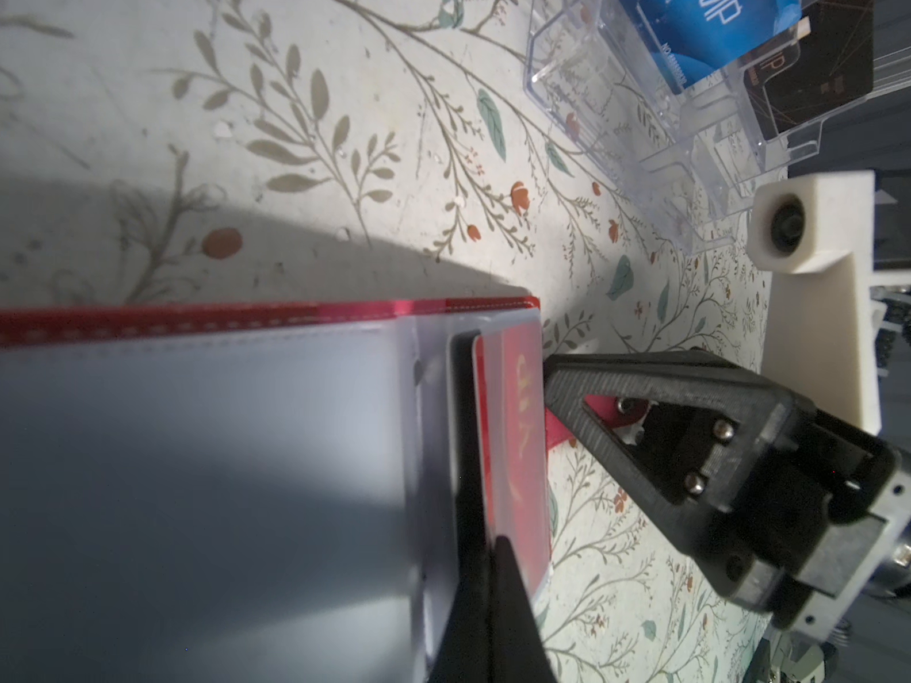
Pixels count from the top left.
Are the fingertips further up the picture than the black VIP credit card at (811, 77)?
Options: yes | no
no
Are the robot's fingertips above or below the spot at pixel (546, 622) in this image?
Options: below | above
above
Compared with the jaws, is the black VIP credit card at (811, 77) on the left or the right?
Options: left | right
right
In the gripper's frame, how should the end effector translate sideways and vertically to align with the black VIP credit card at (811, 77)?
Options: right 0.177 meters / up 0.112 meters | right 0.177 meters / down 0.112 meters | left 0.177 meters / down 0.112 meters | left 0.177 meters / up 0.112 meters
right 0.177 meters / up 0.112 meters
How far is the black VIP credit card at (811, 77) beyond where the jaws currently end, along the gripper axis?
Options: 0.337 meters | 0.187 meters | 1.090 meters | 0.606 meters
0.187 meters
